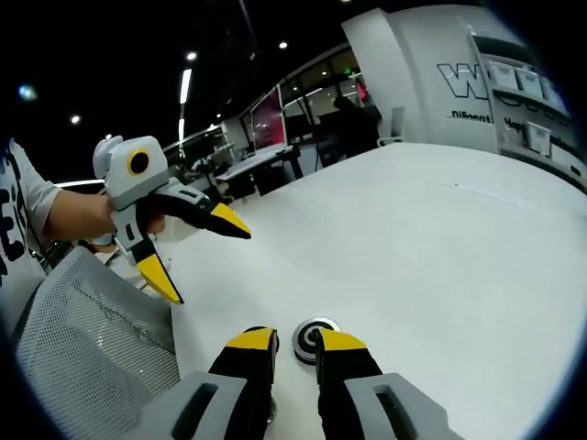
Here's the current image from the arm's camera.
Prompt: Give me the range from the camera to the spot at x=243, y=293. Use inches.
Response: Maybe 9.4 inches.

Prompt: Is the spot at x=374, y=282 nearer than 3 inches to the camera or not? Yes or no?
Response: no

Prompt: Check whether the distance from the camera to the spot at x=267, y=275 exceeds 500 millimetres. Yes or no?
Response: no

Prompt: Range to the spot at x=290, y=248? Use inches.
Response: Somewhere near 11.7 inches.

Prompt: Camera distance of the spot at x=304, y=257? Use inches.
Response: Roughly 10.6 inches from the viewpoint.

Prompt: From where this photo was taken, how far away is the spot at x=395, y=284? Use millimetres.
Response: It's about 181 millimetres away.

